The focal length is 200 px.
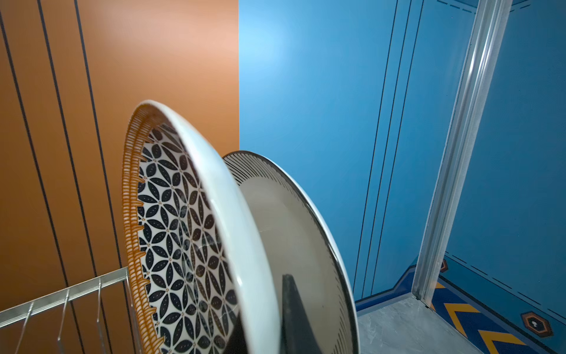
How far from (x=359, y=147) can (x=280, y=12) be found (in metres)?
0.298

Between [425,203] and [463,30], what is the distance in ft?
1.400

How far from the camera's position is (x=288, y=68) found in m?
0.358

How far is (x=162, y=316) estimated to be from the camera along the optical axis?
7.04 inches

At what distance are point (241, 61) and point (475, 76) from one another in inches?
22.98

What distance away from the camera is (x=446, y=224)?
58.0 centimetres

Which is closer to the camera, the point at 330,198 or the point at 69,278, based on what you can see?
the point at 69,278

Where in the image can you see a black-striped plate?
[291, 229]

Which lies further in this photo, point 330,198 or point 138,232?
point 330,198

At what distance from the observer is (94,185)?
298 mm

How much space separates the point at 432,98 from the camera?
1.643 ft

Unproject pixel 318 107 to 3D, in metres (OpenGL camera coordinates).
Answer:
(0.085, 0.119, -0.398)

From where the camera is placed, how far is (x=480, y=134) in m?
0.512

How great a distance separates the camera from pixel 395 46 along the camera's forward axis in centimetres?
42.9

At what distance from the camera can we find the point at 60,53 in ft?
0.833

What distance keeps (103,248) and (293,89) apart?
1.340ft

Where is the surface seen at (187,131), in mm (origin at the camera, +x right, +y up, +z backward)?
(-35, 14, -78)

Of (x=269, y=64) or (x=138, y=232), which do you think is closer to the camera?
(x=138, y=232)
